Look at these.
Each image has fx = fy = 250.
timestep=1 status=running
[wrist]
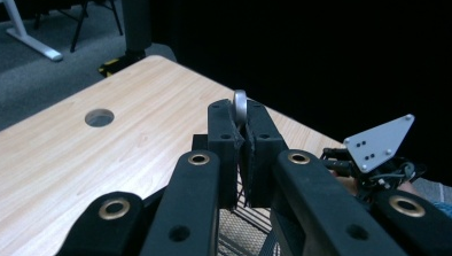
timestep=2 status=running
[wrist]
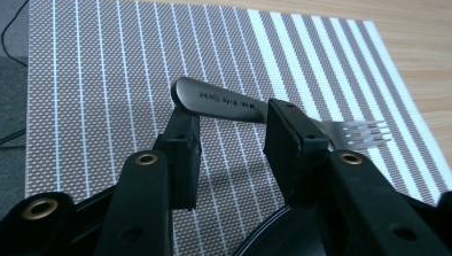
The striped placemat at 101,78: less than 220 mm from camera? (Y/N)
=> Y
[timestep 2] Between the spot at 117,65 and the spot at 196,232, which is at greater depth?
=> The spot at 117,65
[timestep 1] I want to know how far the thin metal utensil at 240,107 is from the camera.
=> 104 mm
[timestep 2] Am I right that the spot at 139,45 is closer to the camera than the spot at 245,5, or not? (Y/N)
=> Y
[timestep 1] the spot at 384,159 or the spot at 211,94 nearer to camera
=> The spot at 384,159
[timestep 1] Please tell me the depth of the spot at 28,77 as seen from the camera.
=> 1454 mm
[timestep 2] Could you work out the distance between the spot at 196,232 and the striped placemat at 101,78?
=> 106 mm
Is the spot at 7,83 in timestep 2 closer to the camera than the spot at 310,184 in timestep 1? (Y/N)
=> N
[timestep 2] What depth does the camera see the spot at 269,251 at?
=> 126 mm
